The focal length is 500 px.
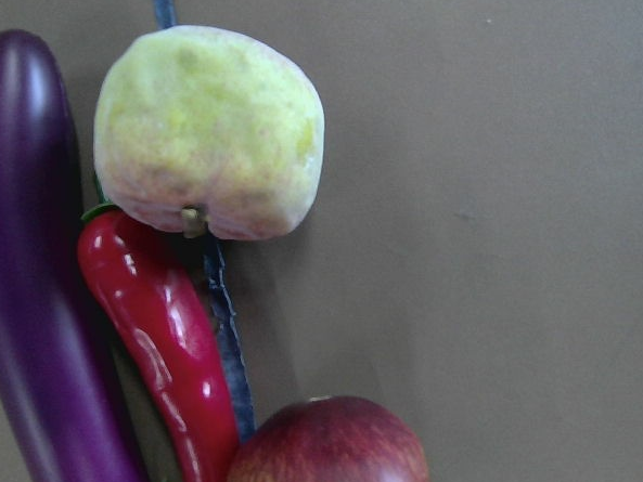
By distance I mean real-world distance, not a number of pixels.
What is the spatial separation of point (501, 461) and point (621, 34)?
0.624 feet

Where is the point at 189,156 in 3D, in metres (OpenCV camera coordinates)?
(-0.039, -0.025, 0.148)

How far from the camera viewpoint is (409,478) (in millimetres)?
161

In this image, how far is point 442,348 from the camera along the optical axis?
215 millimetres

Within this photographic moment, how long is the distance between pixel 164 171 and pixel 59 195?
0.213 feet

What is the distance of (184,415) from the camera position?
0.188 meters

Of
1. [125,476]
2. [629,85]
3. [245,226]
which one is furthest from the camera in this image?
[629,85]

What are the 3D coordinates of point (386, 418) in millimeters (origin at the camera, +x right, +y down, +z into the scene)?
(23, 62, 175)

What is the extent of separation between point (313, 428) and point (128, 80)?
4.88 inches

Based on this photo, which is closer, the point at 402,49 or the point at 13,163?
the point at 13,163

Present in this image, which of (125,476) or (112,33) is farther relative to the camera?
(112,33)

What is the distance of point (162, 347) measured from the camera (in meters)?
0.187

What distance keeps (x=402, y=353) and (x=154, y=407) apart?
108 mm

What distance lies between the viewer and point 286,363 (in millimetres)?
216

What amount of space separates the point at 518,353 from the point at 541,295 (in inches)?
1.05

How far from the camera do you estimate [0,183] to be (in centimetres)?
17.9

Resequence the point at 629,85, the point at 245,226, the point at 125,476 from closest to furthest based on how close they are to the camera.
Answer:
1. the point at 245,226
2. the point at 125,476
3. the point at 629,85

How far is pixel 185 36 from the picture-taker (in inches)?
5.98

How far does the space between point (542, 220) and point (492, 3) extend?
0.313 feet

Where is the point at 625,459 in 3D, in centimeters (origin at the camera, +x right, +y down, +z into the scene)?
(12.9, 9.3, 21.3)

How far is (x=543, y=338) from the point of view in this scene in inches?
8.42

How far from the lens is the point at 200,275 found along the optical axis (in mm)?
216
